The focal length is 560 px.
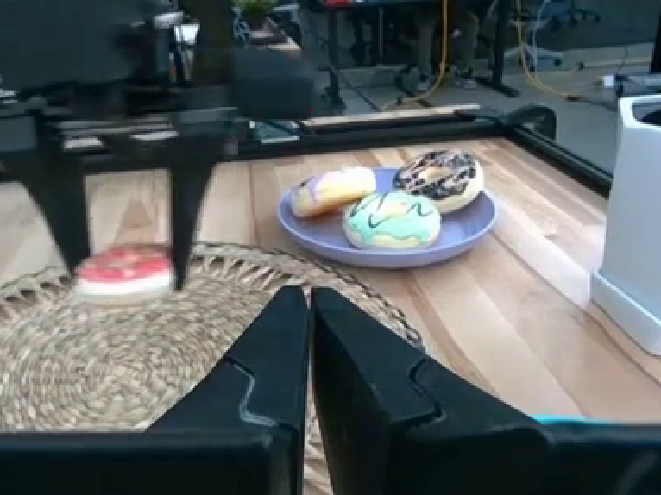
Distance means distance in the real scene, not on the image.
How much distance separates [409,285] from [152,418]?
0.22m

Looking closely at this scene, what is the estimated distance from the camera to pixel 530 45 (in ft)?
13.51

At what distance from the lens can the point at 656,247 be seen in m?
0.35

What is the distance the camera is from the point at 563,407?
329 millimetres

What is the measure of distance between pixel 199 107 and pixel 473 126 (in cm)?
59.7

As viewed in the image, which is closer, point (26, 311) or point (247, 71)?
point (247, 71)

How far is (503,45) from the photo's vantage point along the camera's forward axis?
4.04 meters

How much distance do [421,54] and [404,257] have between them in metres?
3.80

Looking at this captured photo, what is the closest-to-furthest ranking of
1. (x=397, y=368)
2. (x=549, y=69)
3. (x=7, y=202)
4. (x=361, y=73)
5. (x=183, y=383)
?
(x=397, y=368) < (x=183, y=383) < (x=7, y=202) < (x=361, y=73) < (x=549, y=69)

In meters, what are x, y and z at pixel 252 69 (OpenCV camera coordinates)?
(-0.033, -0.075, 0.233)

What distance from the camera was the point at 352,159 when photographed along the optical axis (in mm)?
726

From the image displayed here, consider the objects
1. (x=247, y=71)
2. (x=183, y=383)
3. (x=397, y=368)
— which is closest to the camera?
(x=397, y=368)

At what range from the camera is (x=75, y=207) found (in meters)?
0.25

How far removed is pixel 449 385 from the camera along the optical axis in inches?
2.78

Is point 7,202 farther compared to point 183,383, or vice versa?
point 7,202

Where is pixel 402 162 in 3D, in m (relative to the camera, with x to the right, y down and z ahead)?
(0.087, -0.105, 0.704)

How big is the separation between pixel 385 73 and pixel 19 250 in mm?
3761

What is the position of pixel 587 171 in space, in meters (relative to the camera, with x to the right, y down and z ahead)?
(0.270, -0.081, 0.624)

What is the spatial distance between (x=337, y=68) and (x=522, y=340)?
372.5 centimetres

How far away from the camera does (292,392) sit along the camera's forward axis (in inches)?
2.62

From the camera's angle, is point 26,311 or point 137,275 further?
point 26,311

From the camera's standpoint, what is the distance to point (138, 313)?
1.327ft

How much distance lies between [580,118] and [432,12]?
3.865 ft
